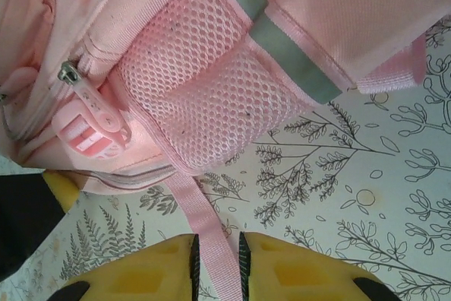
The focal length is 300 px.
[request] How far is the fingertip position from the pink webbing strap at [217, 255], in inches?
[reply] 5.1 inches.
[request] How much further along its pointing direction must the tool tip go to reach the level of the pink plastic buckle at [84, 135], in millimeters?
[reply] 68 millimeters.
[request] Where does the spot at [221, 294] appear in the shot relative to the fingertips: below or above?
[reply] Below.
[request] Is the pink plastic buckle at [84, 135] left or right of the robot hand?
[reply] Left.
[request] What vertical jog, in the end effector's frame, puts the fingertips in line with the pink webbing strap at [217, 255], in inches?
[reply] Down by 3.8 inches.
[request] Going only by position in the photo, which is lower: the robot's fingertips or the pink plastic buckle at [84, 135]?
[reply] The robot's fingertips.
